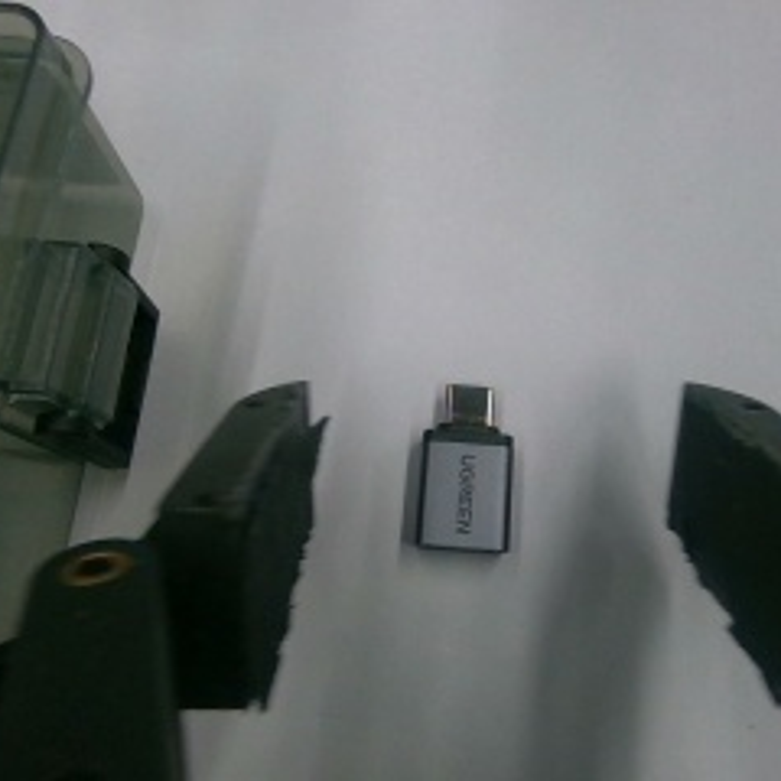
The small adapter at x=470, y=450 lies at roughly 11 centimetres from the camera.
